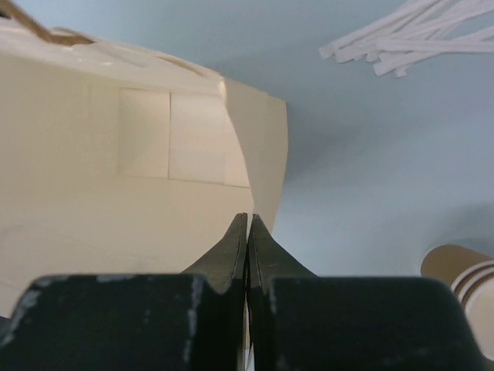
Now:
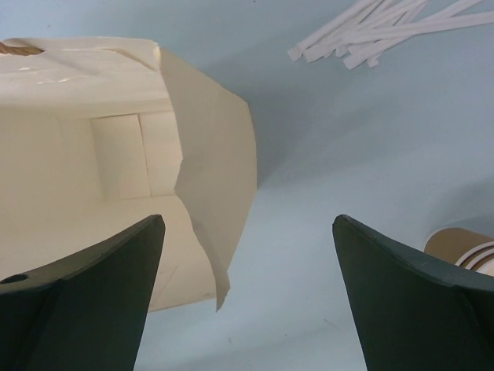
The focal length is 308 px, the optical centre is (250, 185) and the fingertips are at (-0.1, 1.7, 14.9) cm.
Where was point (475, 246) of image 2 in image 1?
[470, 266]
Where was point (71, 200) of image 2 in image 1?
[87, 167]
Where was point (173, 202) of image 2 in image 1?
[192, 188]
